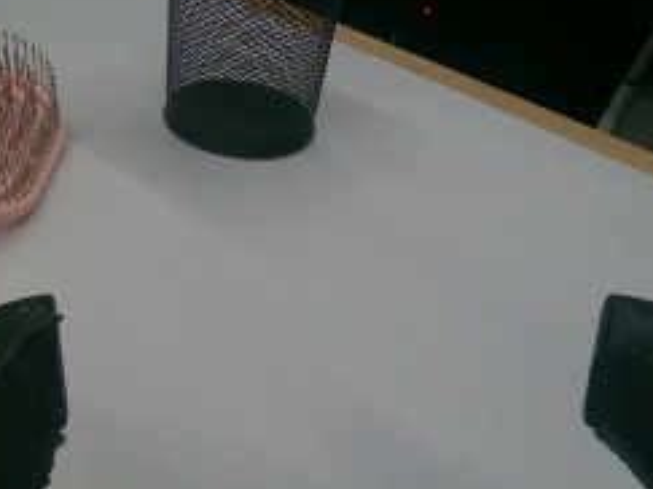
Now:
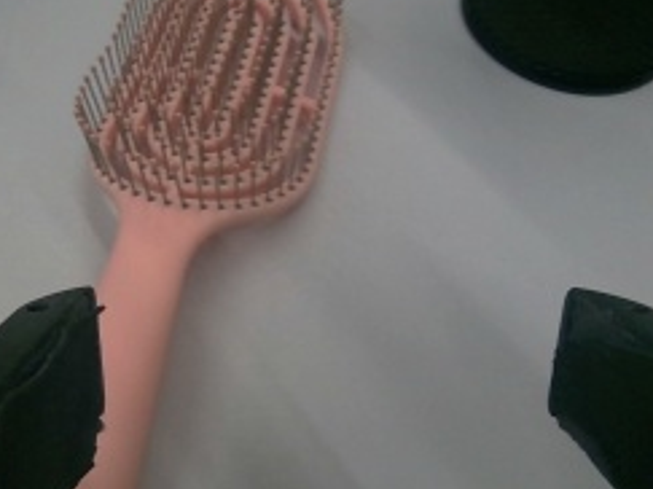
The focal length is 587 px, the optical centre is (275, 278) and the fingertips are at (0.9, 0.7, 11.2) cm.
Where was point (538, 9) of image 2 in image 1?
[214, 113]
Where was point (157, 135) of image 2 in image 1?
out of view
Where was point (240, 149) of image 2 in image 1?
out of view
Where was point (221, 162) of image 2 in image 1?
out of view
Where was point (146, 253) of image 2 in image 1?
out of view
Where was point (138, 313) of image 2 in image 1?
out of view
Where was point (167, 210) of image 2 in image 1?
out of view
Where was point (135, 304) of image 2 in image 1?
out of view
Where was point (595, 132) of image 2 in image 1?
[261, 180]
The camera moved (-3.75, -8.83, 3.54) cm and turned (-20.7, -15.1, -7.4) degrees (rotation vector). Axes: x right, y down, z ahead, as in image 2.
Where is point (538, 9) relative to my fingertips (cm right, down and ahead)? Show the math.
In image 1: (214, 113)
Lens distortion: small
With the camera's turn undone = (214, 113) rotated by (20.7, 15.1, 7.4) degrees = (417, -157)
Disparity in y = -157 − 9 = -166 px
Pixels from centre = -157 − 278 = -435 px
Depth = (focal length × move down − pixels from centre × move ahead) ÷ disparity = (587 × (-8.83) − (-435) × 3.54) ÷ (-166) = (-5183.21 − (-1539.9)) ÷ (-166) = -3643.31 ÷ (-166) = 21.9 cm
Right of the camera ≈ 9.9 cm
Down from the camera ≈ -10.2 cm
Offset = (right, down, depth) − fingertips = (9.9, -10.2, 21.9) − (0.9, 0.7, 11.2) = (9.0, -10.9, 10.7) cm
Between the fingers? no
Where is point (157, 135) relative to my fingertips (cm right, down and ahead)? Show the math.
In image 1: out of view, so can't triangulate
Depth by eye ≈ 18.0 cm
Right of the camera = (x − centre x) × depth ÷ focal length = (157 − 275) × 18.0 ÷ 587 = -3.6 cm
Down from the camera = (y − centre y) × depth ÷ focal length = (135 − 278) × 18.0 ÷ 587 = -4.4 cm
Offset = (right, down, depth) − fingertips = (-3.6, -4.4, 18.0) − (0.9, 0.7, 11.2) = (-4.5, -5.1, 6.8) cm
Between the fingers? no
